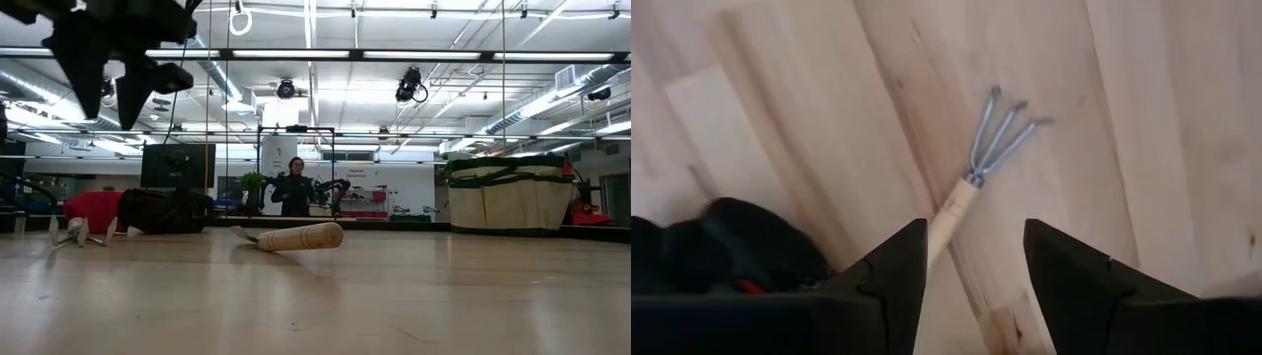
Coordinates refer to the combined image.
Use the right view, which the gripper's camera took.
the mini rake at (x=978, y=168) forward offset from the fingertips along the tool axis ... 11.4 centimeters
